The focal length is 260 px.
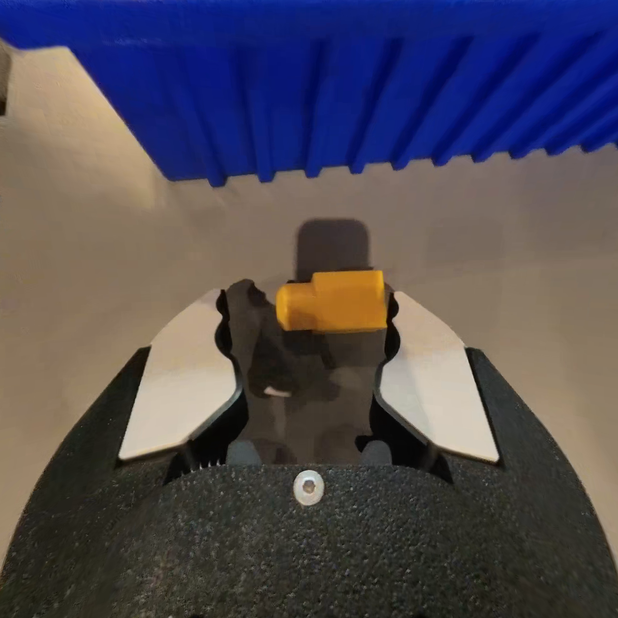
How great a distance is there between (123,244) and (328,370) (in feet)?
0.49

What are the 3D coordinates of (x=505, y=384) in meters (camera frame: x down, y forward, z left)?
(0.021, 0.074, -0.056)

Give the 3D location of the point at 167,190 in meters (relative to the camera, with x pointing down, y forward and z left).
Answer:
(-0.078, 0.170, 0.093)

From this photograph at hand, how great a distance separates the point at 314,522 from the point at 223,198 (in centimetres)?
17.9

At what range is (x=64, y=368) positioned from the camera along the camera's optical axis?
148 millimetres

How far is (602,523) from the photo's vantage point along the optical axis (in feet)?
0.52

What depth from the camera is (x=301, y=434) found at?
15.3 centimetres

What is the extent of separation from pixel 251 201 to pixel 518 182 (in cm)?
20.0

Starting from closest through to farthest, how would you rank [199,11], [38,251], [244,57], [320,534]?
[320,534], [199,11], [244,57], [38,251]

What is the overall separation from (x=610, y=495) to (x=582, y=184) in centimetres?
21.8

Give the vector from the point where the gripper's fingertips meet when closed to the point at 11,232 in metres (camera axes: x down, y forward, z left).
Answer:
(-0.036, 0.014, 0.180)

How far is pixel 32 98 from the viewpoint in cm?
17.2

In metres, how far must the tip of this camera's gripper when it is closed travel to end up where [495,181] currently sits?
0.17

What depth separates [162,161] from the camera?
15.1 cm

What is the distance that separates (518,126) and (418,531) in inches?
8.92

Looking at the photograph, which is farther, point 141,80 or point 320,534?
point 141,80

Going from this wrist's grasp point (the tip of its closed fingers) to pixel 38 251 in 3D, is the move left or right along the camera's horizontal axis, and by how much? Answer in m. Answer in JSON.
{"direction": "left", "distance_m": 0.163}

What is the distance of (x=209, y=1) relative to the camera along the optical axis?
0.08m

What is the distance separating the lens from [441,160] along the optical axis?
0.604ft

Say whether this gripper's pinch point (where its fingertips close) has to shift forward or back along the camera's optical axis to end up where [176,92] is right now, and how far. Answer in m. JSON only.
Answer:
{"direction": "back", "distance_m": 0.034}

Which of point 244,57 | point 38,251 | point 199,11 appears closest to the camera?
point 199,11

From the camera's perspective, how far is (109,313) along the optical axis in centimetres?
15.5

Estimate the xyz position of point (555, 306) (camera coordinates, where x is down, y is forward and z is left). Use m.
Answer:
(-0.001, 0.181, -0.172)

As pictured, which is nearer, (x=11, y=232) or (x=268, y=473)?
(x=268, y=473)

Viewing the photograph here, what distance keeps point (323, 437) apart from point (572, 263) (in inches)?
8.47

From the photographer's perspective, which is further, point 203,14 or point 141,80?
point 141,80

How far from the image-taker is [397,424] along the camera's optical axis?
66 mm
